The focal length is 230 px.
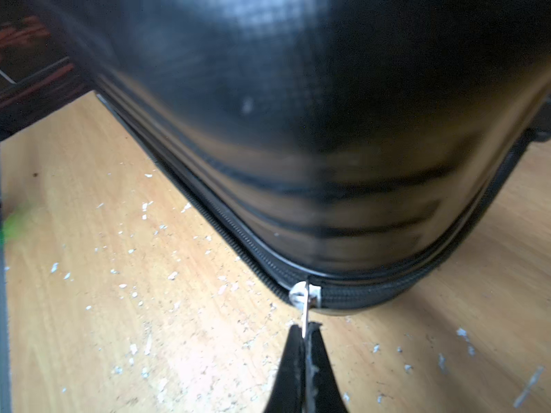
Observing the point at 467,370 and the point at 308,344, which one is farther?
the point at 467,370

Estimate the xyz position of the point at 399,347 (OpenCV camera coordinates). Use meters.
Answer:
(0.092, 0.097, 0.163)

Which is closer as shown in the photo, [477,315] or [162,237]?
[477,315]

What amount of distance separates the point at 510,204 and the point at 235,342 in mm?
268

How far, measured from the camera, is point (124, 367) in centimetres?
20.9

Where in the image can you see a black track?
(213, 221)

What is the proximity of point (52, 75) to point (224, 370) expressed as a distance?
24.83 inches

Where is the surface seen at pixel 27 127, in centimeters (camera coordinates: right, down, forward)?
(-45.6, -13.6, 46.8)

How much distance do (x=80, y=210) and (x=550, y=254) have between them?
494 millimetres

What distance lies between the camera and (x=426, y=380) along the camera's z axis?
0.151 meters

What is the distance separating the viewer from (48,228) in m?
0.317

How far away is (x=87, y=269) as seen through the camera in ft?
0.889

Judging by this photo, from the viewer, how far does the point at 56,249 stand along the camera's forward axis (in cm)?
29.6

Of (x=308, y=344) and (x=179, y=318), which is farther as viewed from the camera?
(x=179, y=318)

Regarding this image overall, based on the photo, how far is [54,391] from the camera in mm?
214

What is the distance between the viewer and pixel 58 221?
0.321m

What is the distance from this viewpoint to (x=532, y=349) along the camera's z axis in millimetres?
143

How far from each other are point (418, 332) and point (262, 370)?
122 millimetres
